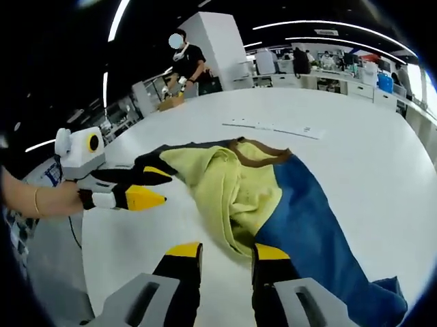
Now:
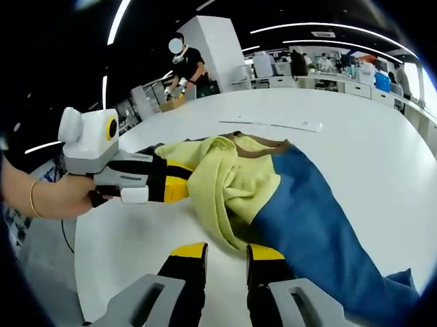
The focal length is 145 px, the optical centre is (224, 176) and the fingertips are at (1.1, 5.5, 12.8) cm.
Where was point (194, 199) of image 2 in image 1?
[202, 209]
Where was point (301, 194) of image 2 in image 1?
[300, 206]
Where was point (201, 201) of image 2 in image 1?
[208, 212]
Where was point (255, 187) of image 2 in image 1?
[258, 201]
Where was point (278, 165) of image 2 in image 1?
[280, 176]
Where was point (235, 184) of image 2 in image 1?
[239, 196]
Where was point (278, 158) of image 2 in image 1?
[280, 168]
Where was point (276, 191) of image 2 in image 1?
[277, 206]
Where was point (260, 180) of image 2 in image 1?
[263, 195]
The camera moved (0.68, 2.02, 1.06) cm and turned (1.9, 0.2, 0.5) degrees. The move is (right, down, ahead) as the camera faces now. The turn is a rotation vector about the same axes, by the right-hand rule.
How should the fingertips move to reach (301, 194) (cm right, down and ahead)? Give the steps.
Same point in image 1: (300, 206)
Lens distortion: too large to triangulate
Depth by eye ≈ 14.4 cm
Right of the camera ≈ 8.5 cm
Down from the camera ≈ 2.0 cm
Offset = (right, down, depth) - fingertips = (8.5, 2.0, 14.4) - (1.1, 5.5, 12.8) = (7.4, -3.5, 1.6) cm
Between the fingers? no
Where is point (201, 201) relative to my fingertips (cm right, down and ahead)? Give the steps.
Same point in image 1: (208, 212)
Lens distortion: too large to triangulate
Depth by eye ≈ 14.2 cm
Right of the camera = (x - centre x) * depth / focal length = (201 - 224) * 14.2 / 145 = -2.3 cm
Down from the camera = (y - centre y) * depth / focal length = (201 - 176) * 14.2 / 145 = 2.4 cm
Offset = (right, down, depth) - fingertips = (-2.3, 2.4, 14.2) - (1.1, 5.5, 12.8) = (-3.4, -3.1, 1.4) cm
Between the fingers? no
